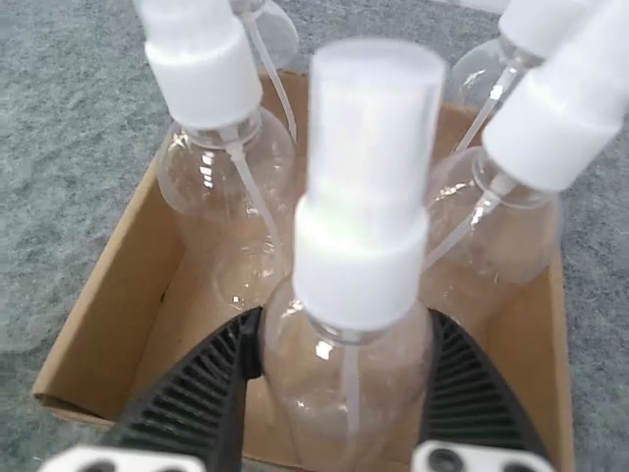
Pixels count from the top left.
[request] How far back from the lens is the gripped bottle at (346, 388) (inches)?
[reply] 4.1
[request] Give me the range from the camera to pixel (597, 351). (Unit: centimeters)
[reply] 23.9
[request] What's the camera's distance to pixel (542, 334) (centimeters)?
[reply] 19.6
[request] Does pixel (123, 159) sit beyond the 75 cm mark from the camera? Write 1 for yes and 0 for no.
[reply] 0
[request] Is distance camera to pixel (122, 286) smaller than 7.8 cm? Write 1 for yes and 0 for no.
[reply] 0
